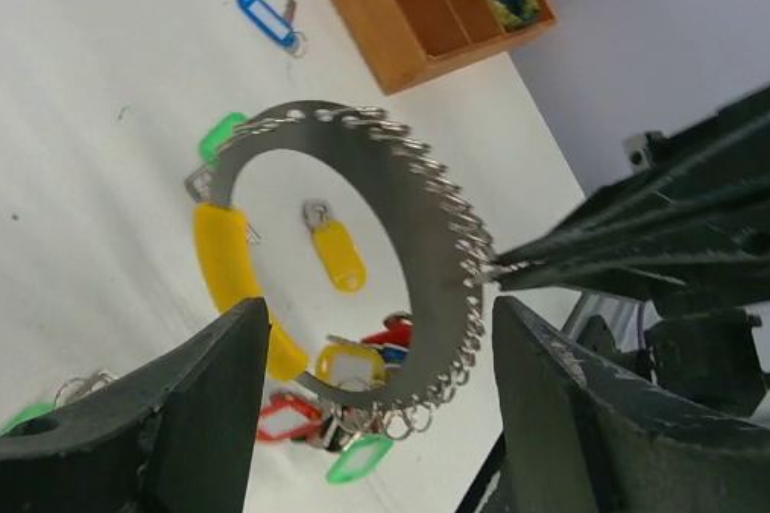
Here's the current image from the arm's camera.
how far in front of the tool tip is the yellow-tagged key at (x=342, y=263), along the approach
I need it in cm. 14.1 centimetres
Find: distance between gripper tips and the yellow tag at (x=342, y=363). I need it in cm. 8.3 centimetres
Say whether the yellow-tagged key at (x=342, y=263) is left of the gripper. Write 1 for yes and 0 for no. 1
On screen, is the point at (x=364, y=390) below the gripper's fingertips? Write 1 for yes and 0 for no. 1
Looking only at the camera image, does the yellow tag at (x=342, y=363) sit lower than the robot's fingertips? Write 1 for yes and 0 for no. 1
